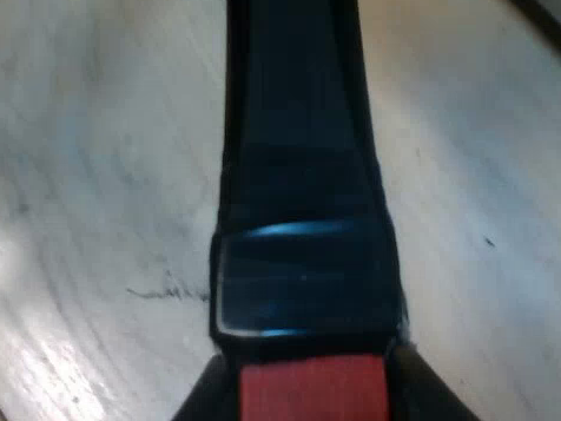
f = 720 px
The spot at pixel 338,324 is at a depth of 0.091 metres.
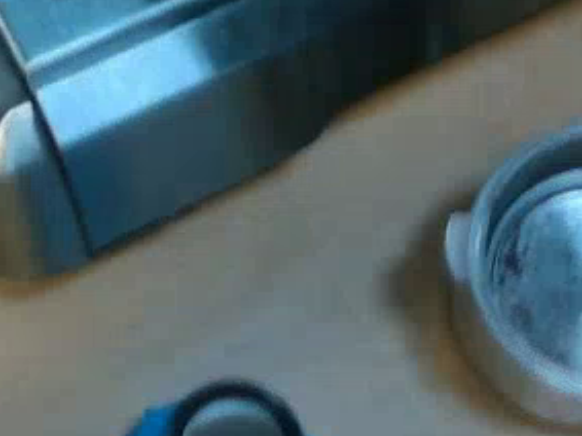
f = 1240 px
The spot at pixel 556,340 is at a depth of 0.271 metres.
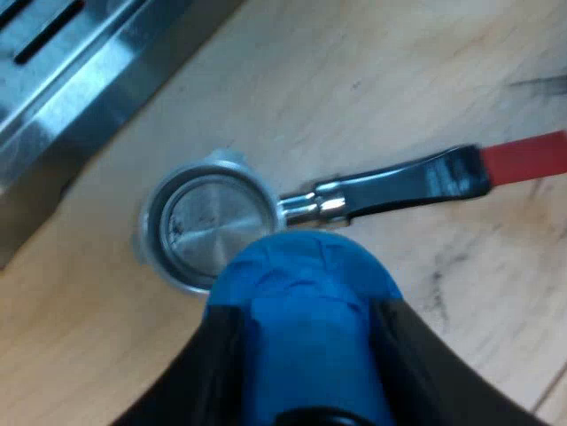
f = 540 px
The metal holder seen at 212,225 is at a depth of 0.240 metres.
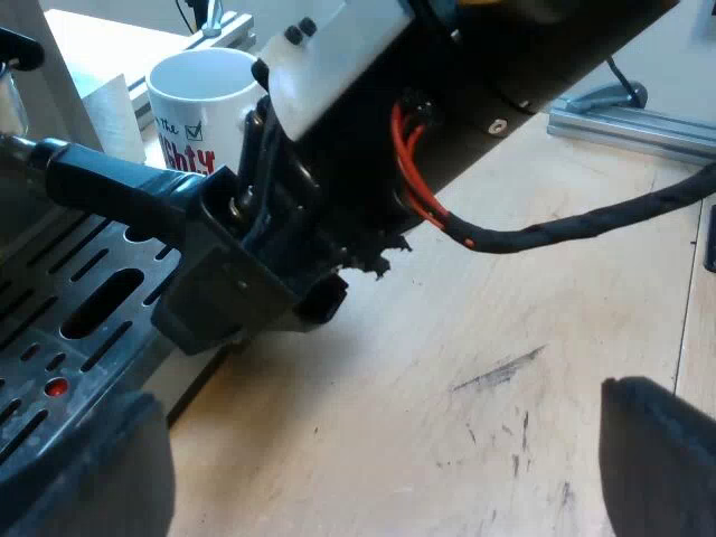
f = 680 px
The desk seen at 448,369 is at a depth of 0.404 metres.
